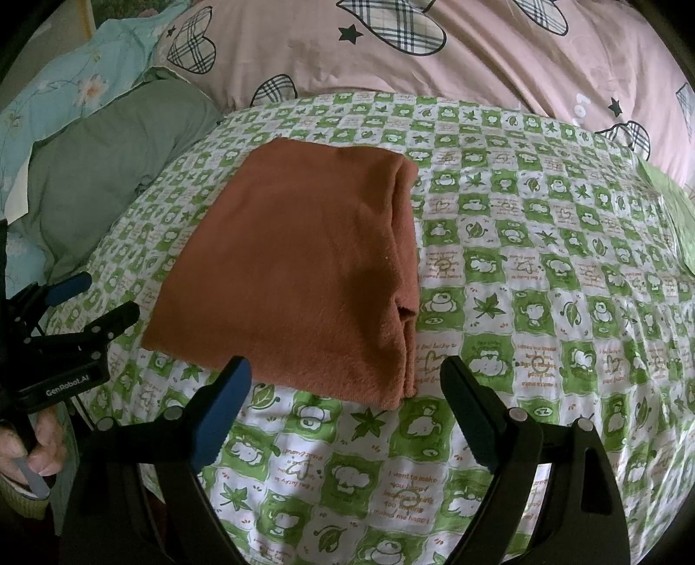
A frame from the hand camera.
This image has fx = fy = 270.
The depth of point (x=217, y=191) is 0.36 meters.
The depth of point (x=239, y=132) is 0.45 meters.
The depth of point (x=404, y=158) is 0.27 meters.
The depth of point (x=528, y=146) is 0.29 meters.
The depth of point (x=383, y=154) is 0.28 meters.
